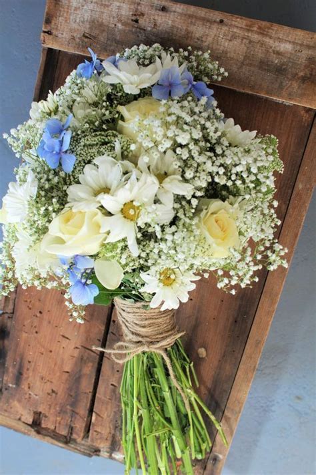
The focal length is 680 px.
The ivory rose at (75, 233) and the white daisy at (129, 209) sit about 5.5 centimetres from each other.
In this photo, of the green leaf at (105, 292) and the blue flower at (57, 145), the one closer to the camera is the blue flower.
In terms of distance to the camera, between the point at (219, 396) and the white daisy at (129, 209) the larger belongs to the point at (219, 396).
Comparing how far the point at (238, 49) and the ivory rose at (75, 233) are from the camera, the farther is the point at (238, 49).
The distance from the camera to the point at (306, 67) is 81.5 centimetres.
